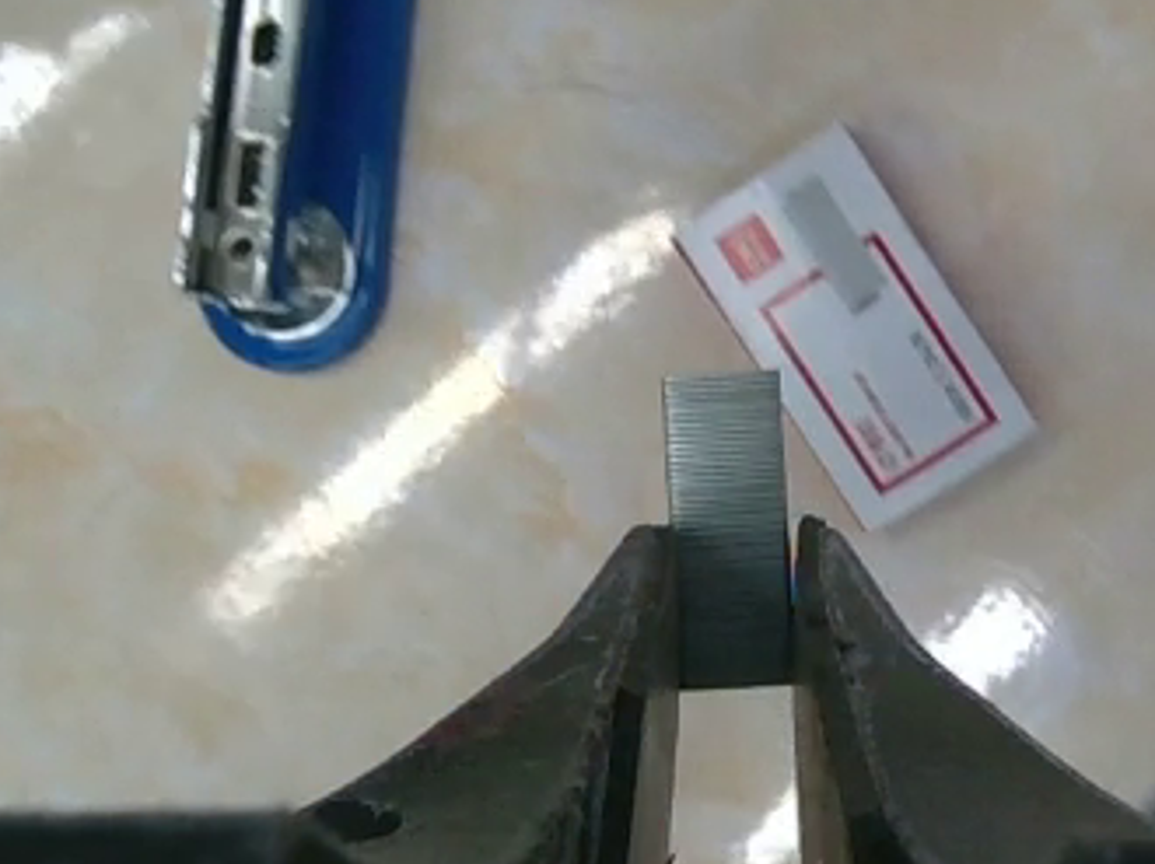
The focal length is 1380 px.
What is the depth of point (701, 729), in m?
0.279
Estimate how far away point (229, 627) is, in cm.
28.1
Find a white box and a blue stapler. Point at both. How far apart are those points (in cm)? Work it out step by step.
White box: pixel (827, 285), depth ~ 25.8 cm
Blue stapler: pixel (299, 134), depth ~ 24.9 cm
Gap across the image ~ 10.0 cm
Depth gap = 25.8 - 24.9 = 0.9 cm
Distance = sqrt(gap across the image**2 + depth gap**2) = sqrt(10.0**2 + 0.9**2) = 10.0 cm
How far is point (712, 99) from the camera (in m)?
0.270
